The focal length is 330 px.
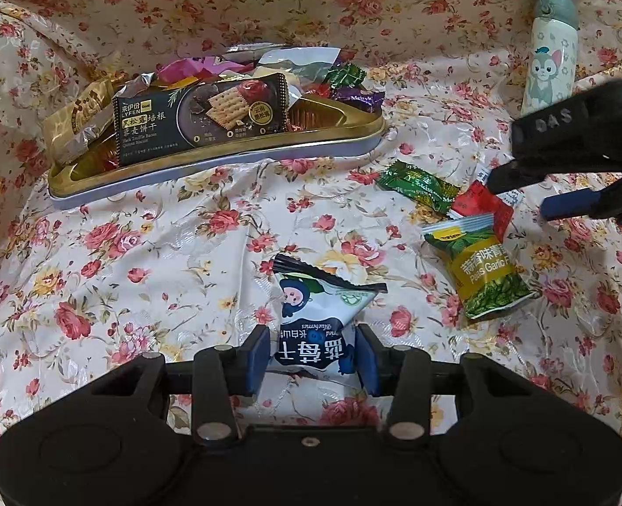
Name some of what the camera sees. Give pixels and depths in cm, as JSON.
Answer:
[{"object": "red packet", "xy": [480, 205], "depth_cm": 20.8}, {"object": "gold tray", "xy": [221, 148], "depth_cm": 22.2}, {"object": "green candy", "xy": [418, 185], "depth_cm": 22.6}, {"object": "pale cartoon-print bottle", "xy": [550, 56], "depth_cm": 25.4}]

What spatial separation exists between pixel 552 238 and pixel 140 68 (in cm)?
47.3

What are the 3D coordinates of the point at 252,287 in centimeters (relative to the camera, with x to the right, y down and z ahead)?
(-3.4, 2.0, 18.6)

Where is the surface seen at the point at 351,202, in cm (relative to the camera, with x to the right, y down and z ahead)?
(2.9, -3.6, 22.8)

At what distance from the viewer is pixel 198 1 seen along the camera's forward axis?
265 millimetres

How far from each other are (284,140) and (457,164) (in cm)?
14.7

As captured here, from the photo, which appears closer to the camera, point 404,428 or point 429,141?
point 404,428

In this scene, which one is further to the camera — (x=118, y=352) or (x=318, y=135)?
(x=318, y=135)

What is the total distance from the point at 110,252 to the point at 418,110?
1.056ft

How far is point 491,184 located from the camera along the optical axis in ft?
0.61

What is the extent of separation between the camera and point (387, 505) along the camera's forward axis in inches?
1.59

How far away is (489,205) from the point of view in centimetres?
20.4

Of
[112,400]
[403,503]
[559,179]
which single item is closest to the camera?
[403,503]

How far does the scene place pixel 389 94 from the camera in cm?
34.2

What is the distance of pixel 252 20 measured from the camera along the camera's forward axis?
30.2 centimetres

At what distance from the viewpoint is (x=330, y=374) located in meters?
0.13

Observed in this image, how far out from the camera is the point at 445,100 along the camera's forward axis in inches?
13.41

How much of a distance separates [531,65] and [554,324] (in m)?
0.32
